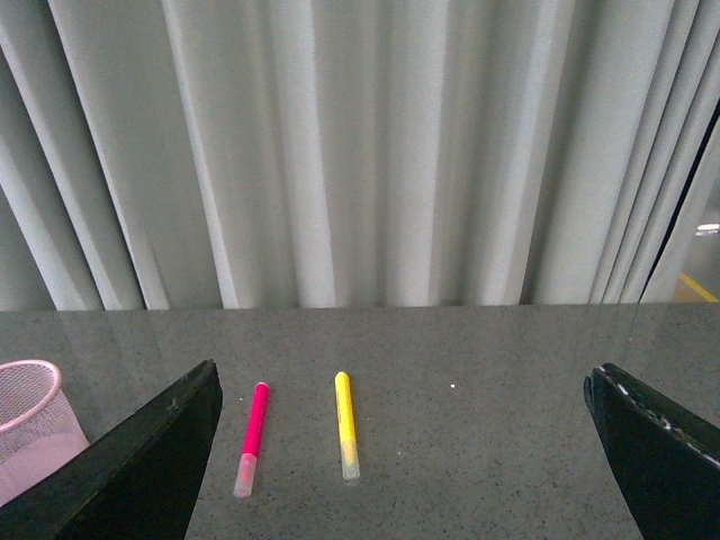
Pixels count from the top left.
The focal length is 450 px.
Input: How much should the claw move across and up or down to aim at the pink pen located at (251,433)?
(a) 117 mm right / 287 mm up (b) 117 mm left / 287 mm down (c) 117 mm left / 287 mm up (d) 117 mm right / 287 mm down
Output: b
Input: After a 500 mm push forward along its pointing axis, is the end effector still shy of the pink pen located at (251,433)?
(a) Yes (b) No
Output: b
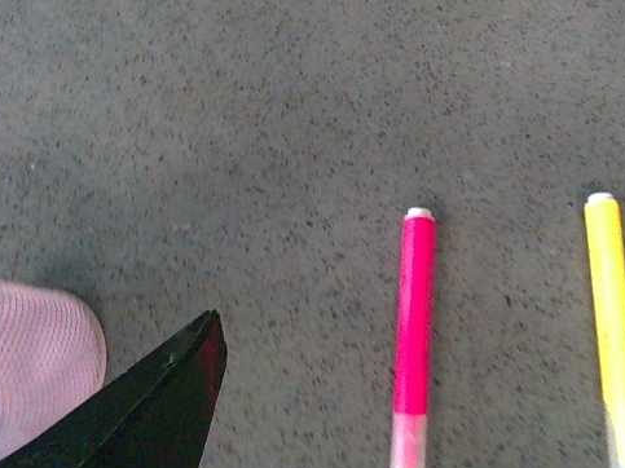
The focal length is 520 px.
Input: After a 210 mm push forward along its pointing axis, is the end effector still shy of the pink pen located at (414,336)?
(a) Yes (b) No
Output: b
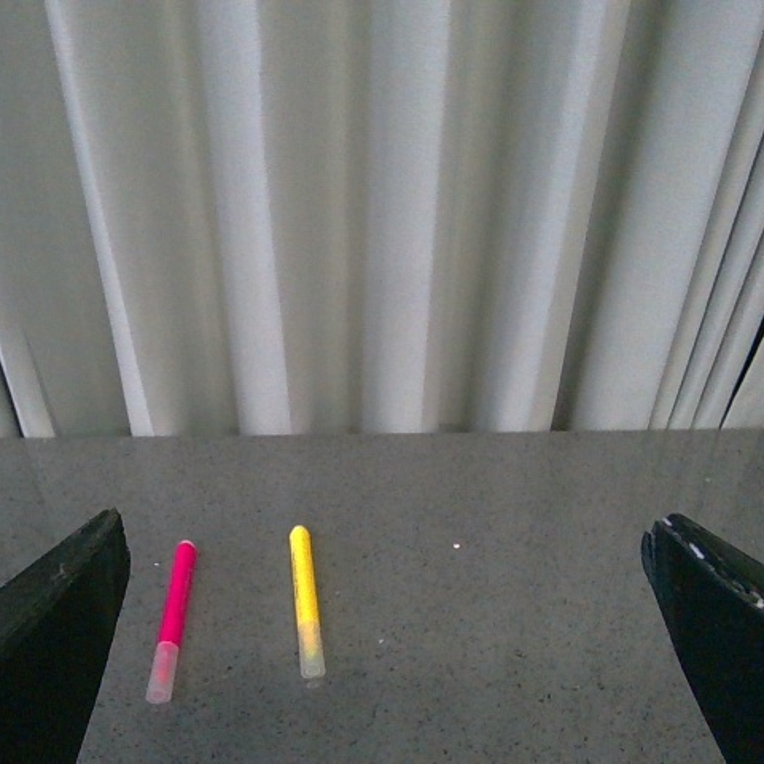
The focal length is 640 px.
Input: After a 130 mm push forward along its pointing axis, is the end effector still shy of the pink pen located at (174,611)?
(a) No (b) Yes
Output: b
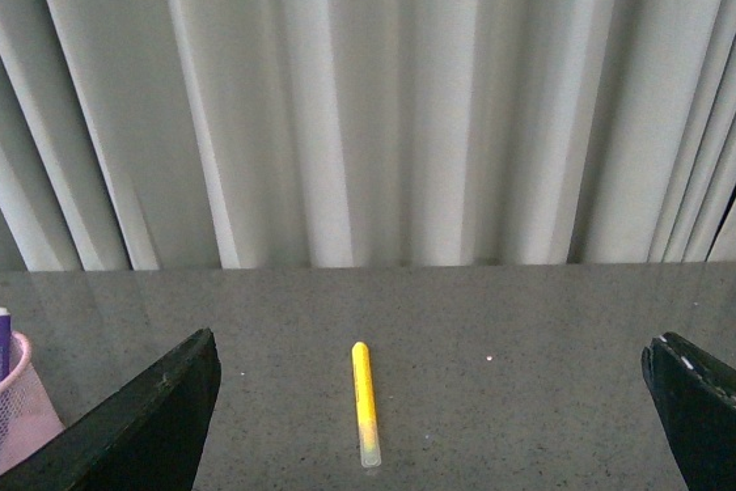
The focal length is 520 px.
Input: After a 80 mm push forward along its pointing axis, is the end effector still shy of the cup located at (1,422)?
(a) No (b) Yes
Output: b
